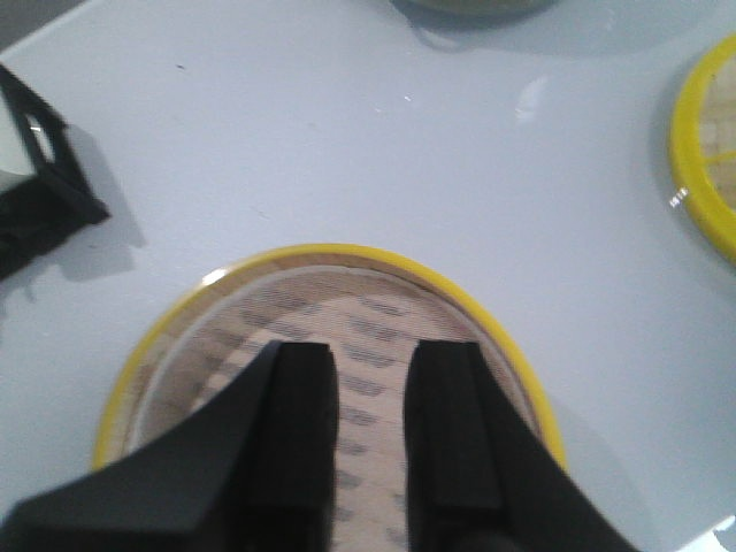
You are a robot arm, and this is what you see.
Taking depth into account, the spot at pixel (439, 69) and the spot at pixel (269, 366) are 419 millimeters apart.
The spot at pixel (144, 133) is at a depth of 497 millimeters.
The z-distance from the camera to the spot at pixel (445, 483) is 73 millimeters.
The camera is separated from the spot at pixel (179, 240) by 453 millimeters.
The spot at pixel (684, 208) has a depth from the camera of 402 millimeters.
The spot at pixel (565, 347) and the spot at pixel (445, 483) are 331 millimeters apart.
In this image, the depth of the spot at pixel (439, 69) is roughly 478 millimeters.
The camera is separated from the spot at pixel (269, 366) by 104 millimeters.
